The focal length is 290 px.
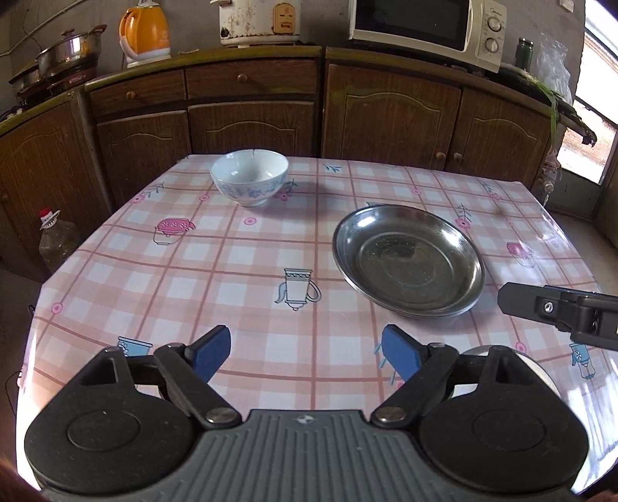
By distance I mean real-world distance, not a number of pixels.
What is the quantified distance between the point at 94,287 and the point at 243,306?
0.215 meters

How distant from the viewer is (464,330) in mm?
307

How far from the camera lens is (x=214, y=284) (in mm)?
350

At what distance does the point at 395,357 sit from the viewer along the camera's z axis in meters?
0.120

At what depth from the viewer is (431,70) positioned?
57.5 cm

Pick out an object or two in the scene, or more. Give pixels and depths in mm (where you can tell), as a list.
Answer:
- kettle (144, 30)
- pink checked cloth (240, 270): 370 mm
- steel plate (408, 260): 386 mm
- oil bottle (55, 239)

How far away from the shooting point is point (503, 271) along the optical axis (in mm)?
385

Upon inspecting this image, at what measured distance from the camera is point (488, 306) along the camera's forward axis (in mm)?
333

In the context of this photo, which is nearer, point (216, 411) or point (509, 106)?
point (216, 411)

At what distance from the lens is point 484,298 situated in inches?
13.53

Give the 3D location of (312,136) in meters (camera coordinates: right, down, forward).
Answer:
(0.015, -0.359, 0.761)

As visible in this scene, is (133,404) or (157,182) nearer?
(133,404)

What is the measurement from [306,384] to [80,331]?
0.279 meters

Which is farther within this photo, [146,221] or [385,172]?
[385,172]

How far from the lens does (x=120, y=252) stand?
14.41 inches

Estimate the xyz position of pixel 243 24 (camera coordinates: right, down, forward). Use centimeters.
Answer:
(-19.1, -71.6, 62.4)

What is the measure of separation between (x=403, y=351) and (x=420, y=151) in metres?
0.785

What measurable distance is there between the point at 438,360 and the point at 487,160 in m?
0.904
